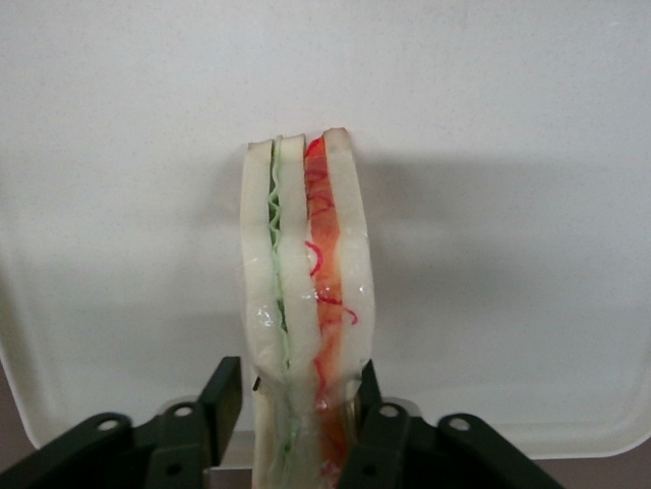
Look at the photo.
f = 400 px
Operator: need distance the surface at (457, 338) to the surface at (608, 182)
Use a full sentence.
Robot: The actual distance between the surface at (457, 338) and the surface at (608, 182) is close to 111 mm.
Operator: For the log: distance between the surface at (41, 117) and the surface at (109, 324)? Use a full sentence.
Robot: distance from the surface at (41, 117) to the surface at (109, 324) is roughly 108 mm
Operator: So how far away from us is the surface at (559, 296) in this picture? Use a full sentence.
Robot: Along the camera's viewing axis, the surface at (559, 296) is 218 mm out.
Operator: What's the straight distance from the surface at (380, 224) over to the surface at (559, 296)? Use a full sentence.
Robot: The distance separating the surface at (380, 224) and the surface at (559, 296) is roughly 111 mm.
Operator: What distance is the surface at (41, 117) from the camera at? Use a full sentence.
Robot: Looking through the camera, the surface at (41, 117) is about 177 mm away.
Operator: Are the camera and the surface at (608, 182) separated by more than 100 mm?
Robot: Yes
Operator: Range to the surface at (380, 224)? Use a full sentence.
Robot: In this image, the depth of the surface at (380, 224) is roughly 200 mm.
